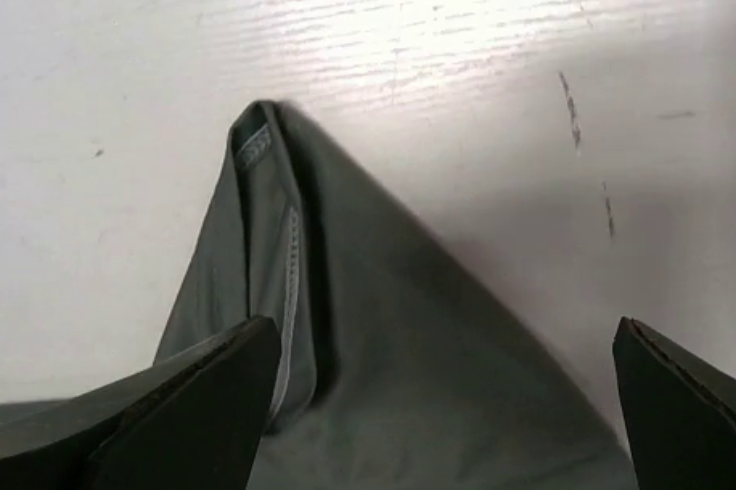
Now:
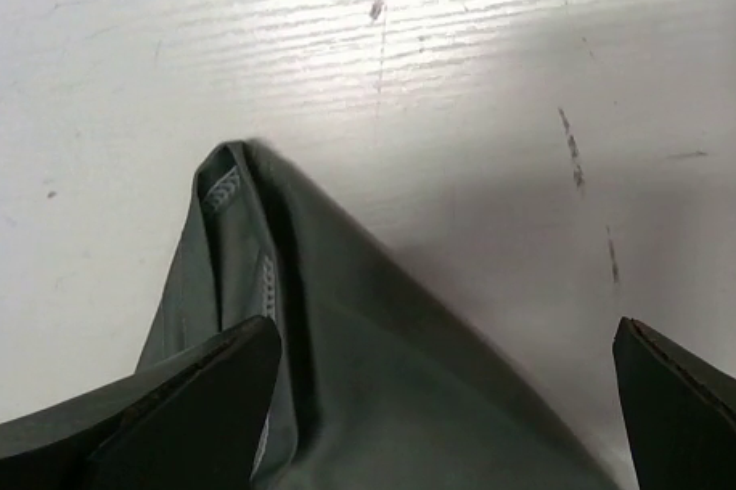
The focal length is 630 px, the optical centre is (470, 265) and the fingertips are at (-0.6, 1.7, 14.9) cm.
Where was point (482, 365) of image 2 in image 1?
[488, 314]
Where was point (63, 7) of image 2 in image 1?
out of view
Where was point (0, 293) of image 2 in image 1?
[50, 245]
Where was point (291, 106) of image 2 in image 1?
[318, 71]
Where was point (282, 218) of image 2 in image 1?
[308, 174]
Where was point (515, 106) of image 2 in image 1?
[519, 73]
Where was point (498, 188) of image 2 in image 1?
[504, 149]
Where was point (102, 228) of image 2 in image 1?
[143, 184]
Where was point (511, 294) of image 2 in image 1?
[516, 249]
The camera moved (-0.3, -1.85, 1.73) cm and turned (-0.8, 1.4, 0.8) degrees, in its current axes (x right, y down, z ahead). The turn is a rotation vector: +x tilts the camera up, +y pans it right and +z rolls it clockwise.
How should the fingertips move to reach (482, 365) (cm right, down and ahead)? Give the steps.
Match in image 1: (488, 314)
Lens distortion: small
With the camera's turn undone = (488, 314) rotated by (0.8, -1.4, -0.8) degrees = (473, 305)
Disparity in y = 305 − 365 = -60 px
Pixels from centre = 305 − 265 = 40 px
Depth = (focal length × move down − pixels from centre × move ahead) ÷ disparity = (630 × (-1.85) − 40 × 1.73) ÷ (-60) = (-1165.5 − 69.2) ÷ (-60) = -1234.7 ÷ (-60) = 20.6 cm
Right of the camera = (x − centre x) × depth ÷ focal length = (482 − 470) × 20.6 ÷ 630 = 0.4 cm
Down from the camera = (y − centre y) × depth ÷ focal length = (365 − 265) × 20.6 ÷ 630 = 3.3 cm
Offset = (right, down, depth) − fingertips = (0.4, 3.3, 20.6) − (-0.6, 1.7, 14.9) = (1.0, 1.6, 5.7) cm
Between the fingers? no
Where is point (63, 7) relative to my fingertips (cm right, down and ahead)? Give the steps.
Match in image 1: out of view, so can't triangulate
Depth by eye ≈ 17.9 cm
Right of the camera ≈ -11.8 cm
Down from the camera ≈ -7.5 cm
Offset = (right, down, depth) − fingertips = (-11.8, -7.5, 17.9) − (-0.6, 1.7, 14.9) = (-11.2, -9.2, 3.0) cm
Between the fingers? no
